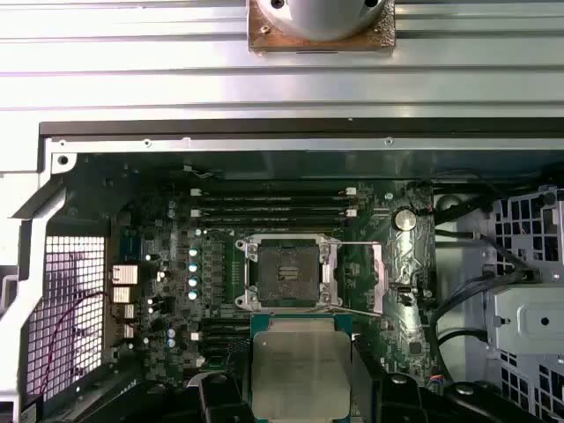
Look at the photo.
I want the depth gap: how far behind pixel (536, 146) is pixel (290, 275)? I need it in centimetres.
=> 14.3 centimetres
I want the depth gap: how far behind pixel (421, 404) is pixel (275, 261)? I need it in centimetres.
=> 23.2 centimetres
I want the depth gap: how far behind pixel (274, 404) is pixel (432, 175)? I need it in centimetres.
=> 17.6 centimetres
What depth would a depth sensor at the camera report for pixel (186, 72)? I need it in centimetres.
=> 37.6 centimetres
Give the 3D distance separating pixel (275, 261) and pixel (290, 275). I need it in centimetres.
=> 2.0 centimetres
how far apart pixel (536, 146) and pixel (274, 404)
I need it in centimetres.
=> 19.3 centimetres
